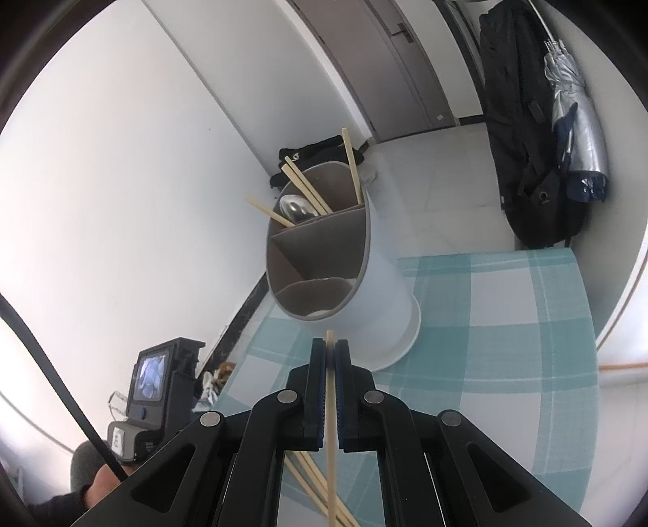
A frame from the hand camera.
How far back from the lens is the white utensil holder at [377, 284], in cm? 18.0 cm
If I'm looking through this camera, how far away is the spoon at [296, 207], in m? 0.232 m
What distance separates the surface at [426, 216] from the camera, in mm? 1075 mm
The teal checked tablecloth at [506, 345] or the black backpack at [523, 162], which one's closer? The teal checked tablecloth
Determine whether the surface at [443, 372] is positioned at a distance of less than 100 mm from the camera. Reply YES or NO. NO
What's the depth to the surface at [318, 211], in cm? 22.8 cm
